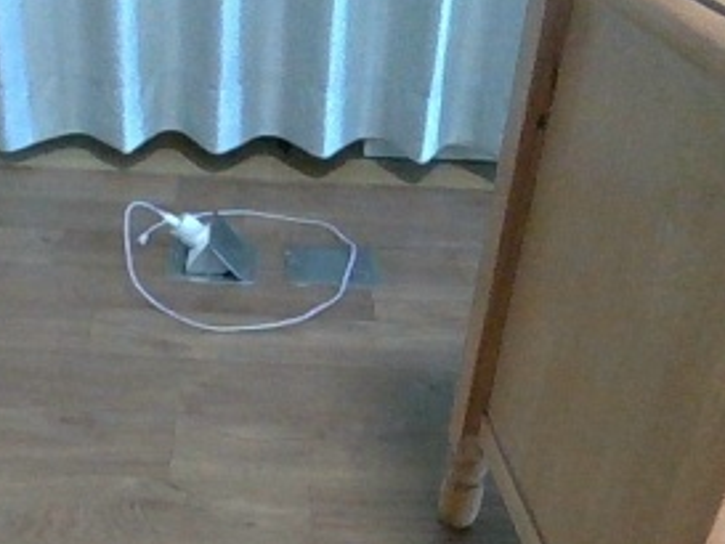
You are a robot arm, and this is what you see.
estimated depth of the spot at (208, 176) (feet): 6
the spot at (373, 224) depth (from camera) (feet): 5
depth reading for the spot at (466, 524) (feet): 3
